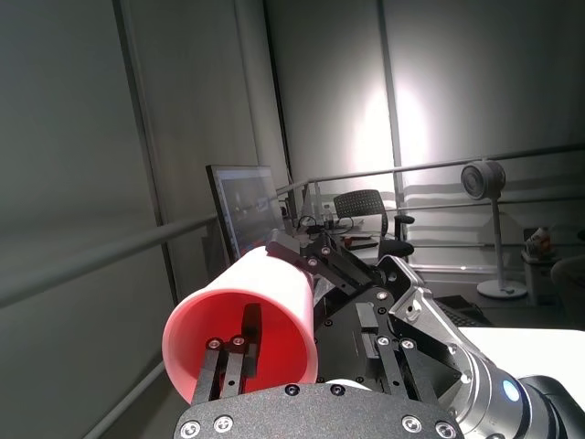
[request] Judging from the image, how far is point <470, 70> from the cup near <275, 293> (millimetres)?
[reply] That's roughly 3165mm.
[request] please estimate depth for the cup near <275, 293>
I need it in millimetres.
[reply] Roughly 148mm from the viewpoint.
[request] What's the depth to point <54, 75> (millimetres)?
[reply] Somewhere near 965mm.
[request] What's the z-distance of point <470, 70> from the camera (millimetres)?
[reply] Looks like 2735mm.
[request] Depth of point <438, 155> from the viewer (millimetres)?
[reply] Approximately 2965mm.
[request] Need depth of point <61, 246> from the camera. I need it in millimetres.
[reply] It's roughly 936mm from the lens.
